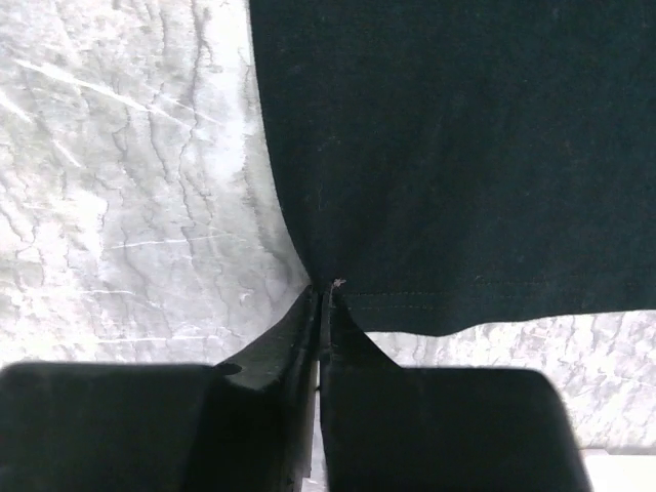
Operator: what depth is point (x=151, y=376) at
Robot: 3 cm
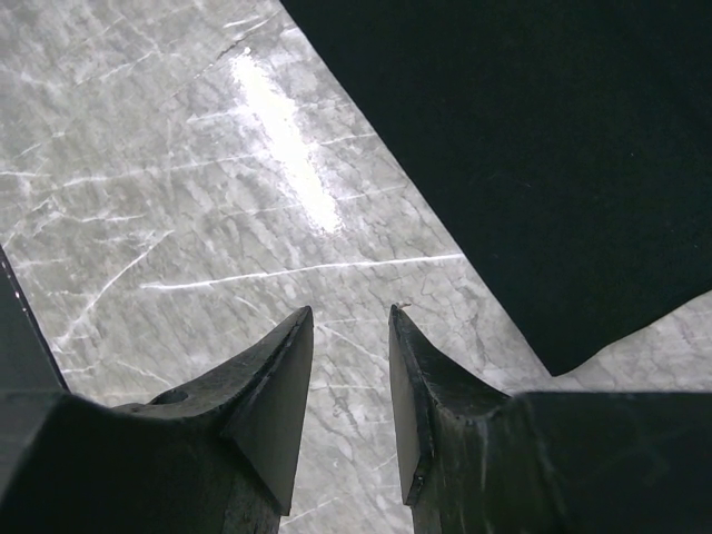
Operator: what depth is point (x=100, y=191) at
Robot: 31 cm
